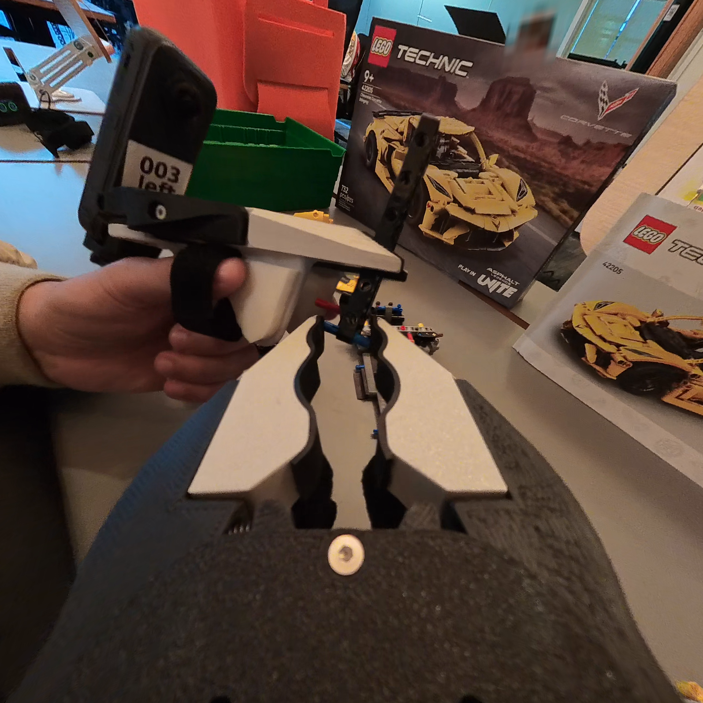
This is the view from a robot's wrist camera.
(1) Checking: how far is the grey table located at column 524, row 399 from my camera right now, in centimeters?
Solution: 32.3 cm.
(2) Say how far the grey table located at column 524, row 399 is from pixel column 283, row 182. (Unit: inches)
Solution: 18.9 in.
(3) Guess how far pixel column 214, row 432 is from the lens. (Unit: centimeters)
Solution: 7.7 cm.
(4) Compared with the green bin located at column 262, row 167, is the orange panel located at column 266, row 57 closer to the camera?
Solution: No.
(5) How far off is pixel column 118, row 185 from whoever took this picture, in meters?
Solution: 0.163 m.
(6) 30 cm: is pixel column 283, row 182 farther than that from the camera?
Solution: Yes.
